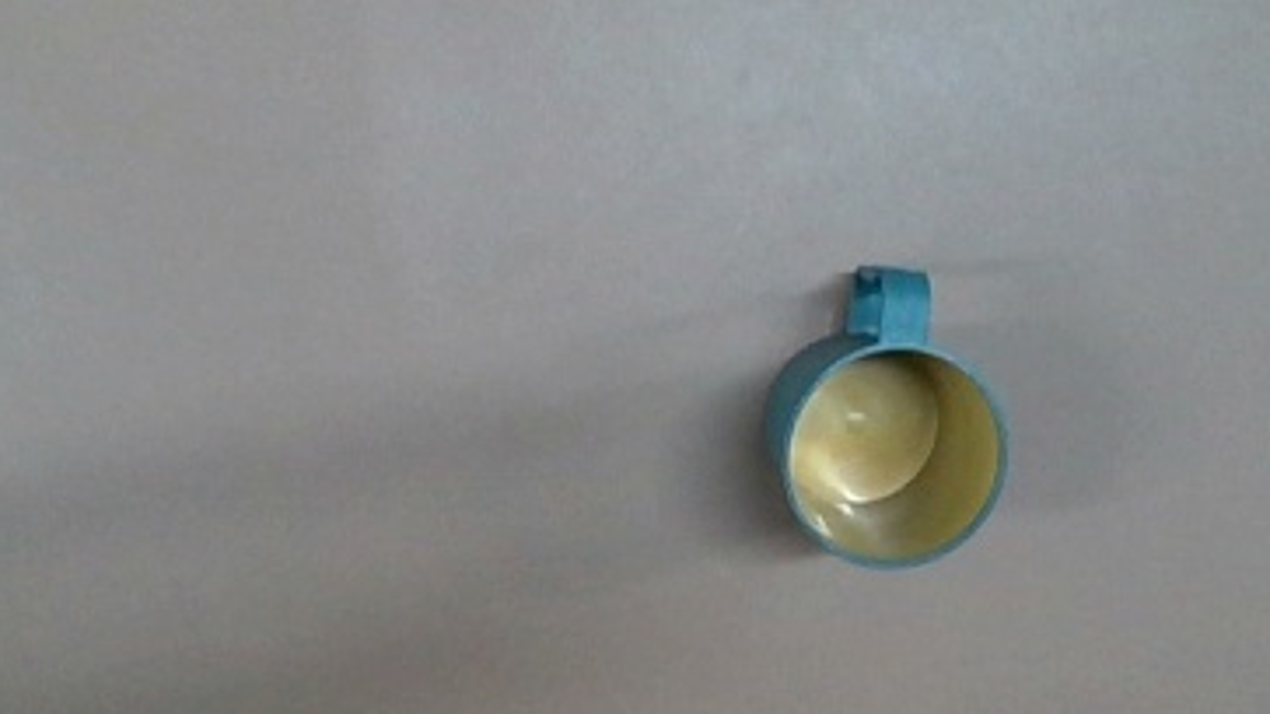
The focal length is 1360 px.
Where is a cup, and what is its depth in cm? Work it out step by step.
Location: (890, 449)
Edges: (829, 338), (944, 551)
Span in the image = √((944 - 829)² + (551 - 338)²) = 242 px
Real span ≈ 9.7 cm
Distance from the camera = focal length × real span / span in the image = 1360 × 9.7 / 242 = 54.5 cm
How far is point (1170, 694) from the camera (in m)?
0.603
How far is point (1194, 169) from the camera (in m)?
0.558
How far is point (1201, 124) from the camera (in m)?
0.555
